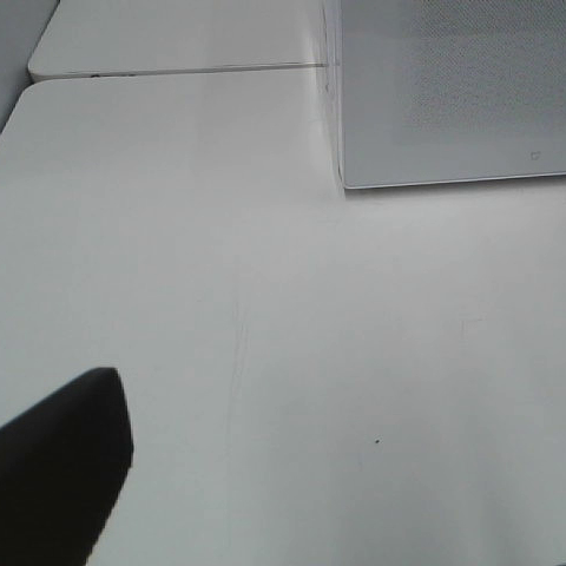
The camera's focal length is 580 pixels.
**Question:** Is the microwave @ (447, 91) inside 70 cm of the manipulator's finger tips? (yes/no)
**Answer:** Yes.

